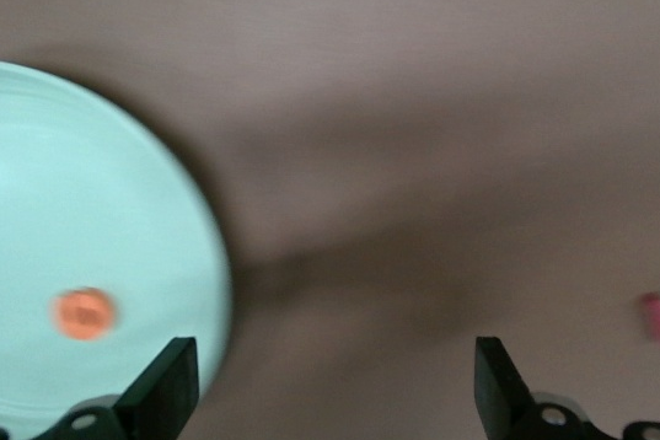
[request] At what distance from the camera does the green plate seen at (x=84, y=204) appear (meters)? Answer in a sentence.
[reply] Along the camera's viewing axis, the green plate is 0.22 meters out.
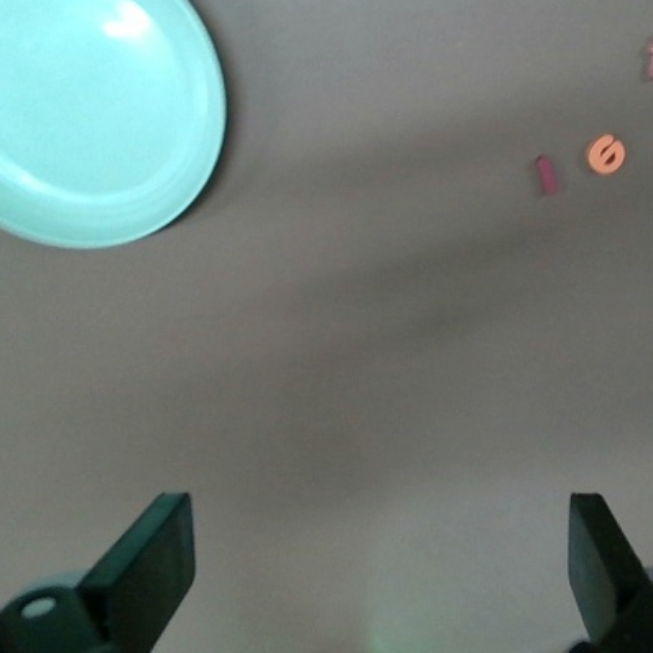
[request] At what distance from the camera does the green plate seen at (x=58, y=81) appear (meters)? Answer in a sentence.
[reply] Along the camera's viewing axis, the green plate is 0.41 meters out.
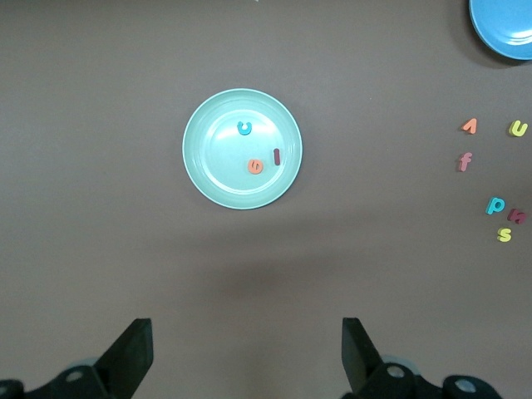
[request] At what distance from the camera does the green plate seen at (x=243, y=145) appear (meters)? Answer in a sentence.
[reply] Along the camera's viewing axis, the green plate is 0.55 meters out.
